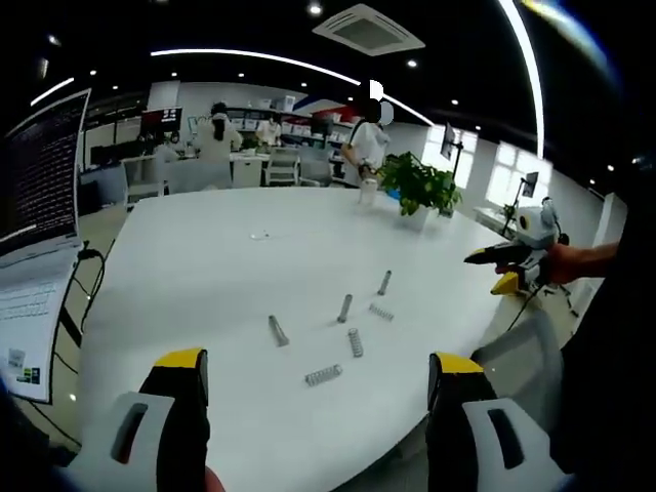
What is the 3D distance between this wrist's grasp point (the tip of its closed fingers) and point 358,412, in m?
0.19

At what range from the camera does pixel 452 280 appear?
1.876 ft

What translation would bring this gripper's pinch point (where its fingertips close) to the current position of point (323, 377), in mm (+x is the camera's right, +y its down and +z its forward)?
(-2, 111, 153)

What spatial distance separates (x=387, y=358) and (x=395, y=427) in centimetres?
12.3

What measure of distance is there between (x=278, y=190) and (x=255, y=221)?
1.700 feet

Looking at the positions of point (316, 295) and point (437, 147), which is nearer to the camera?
point (316, 295)

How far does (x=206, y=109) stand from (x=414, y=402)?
6188mm

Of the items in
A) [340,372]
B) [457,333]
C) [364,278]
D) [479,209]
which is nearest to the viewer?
[340,372]

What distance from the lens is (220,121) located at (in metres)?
1.50

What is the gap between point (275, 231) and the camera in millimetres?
663

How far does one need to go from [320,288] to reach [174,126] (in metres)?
3.28

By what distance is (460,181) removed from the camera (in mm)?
4568

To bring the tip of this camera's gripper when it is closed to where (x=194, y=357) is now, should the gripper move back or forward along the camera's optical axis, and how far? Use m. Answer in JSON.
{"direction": "back", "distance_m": 0.026}

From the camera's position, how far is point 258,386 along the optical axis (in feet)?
0.78

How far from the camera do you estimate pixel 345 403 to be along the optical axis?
0.777 feet

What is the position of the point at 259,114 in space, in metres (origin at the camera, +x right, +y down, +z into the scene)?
(-1.634, -3.701, 4.655)

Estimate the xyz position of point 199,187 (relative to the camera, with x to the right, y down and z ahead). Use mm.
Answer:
(-728, -406, 1096)

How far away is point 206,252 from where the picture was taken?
1.616 feet

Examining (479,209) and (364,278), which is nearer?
(364,278)

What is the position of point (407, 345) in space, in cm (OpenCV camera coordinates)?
(15.1, 16.0, 34.0)

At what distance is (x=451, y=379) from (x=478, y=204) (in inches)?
228.80

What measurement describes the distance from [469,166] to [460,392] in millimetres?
6112

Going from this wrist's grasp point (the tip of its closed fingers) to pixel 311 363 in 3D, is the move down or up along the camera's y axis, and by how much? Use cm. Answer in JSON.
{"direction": "down", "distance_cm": 9.9}

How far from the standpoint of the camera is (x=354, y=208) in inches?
40.98

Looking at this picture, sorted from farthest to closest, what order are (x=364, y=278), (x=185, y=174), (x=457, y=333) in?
(x=185, y=174) → (x=364, y=278) → (x=457, y=333)

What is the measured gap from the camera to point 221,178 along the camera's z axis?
4.050 ft

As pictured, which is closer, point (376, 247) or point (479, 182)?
point (376, 247)
